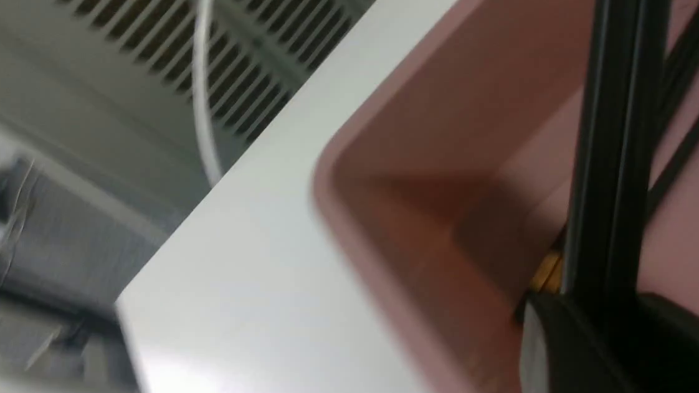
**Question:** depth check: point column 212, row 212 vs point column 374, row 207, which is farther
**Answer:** Point column 212, row 212 is the farther one.

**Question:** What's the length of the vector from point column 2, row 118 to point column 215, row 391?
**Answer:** approx 45.3 cm

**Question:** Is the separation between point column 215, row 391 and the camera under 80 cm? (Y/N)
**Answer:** Y.

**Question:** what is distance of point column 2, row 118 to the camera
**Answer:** Around 66.3 cm.

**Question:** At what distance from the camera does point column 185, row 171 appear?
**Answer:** The camera is 80.4 cm from point column 185, row 171.

